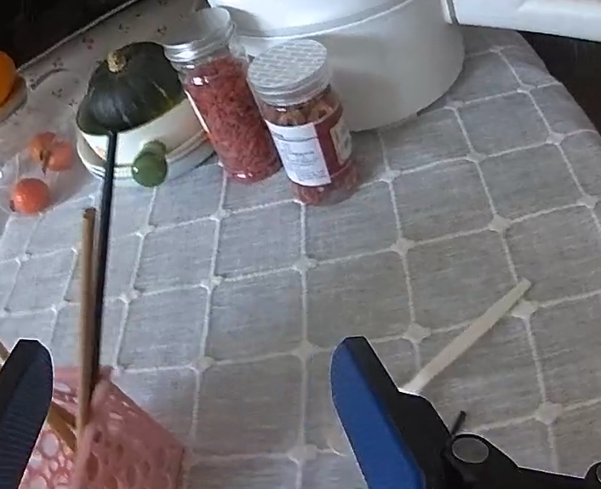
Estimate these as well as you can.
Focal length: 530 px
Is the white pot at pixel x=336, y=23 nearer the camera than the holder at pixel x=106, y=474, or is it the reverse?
The holder
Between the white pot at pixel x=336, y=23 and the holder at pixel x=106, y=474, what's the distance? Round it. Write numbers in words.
Thirty-three centimetres
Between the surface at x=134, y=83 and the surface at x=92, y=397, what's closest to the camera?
The surface at x=92, y=397
